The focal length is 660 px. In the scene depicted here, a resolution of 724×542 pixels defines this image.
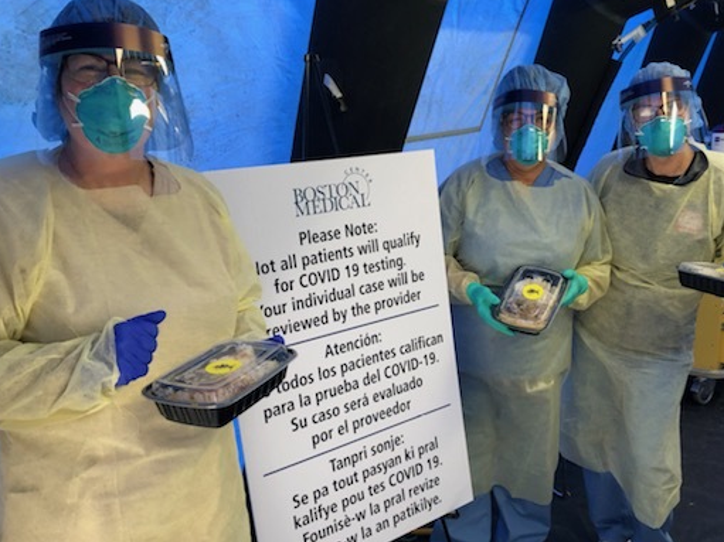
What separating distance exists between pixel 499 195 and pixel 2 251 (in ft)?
4.07

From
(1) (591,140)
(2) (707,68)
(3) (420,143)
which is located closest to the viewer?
(3) (420,143)

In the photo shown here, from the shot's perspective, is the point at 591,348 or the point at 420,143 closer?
the point at 591,348

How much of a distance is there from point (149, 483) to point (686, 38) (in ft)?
12.6

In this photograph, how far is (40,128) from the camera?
107cm

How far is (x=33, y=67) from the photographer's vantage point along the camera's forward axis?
51.6 inches

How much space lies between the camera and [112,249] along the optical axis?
1.03 metres

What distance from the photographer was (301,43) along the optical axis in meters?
1.91

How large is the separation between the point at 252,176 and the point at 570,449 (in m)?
1.34

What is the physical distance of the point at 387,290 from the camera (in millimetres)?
1662

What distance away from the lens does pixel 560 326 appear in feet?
6.11

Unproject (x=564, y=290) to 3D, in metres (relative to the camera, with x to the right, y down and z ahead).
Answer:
(0.52, 0.05, 1.67)

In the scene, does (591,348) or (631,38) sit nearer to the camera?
(591,348)

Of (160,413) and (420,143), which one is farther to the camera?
(420,143)

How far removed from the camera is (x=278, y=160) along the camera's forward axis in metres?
2.04

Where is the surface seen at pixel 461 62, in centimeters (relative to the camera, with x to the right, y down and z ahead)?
(38, -80, 255)

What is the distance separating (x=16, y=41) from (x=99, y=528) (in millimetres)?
896

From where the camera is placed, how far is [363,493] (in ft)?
5.41

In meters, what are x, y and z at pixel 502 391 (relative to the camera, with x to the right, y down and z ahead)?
(0.41, 0.35, 1.87)

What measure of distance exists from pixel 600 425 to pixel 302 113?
1.30 meters

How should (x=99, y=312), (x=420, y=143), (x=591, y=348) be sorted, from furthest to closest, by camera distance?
(x=420, y=143), (x=591, y=348), (x=99, y=312)

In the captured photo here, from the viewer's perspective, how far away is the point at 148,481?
1.04 meters

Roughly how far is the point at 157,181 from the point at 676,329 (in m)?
1.46
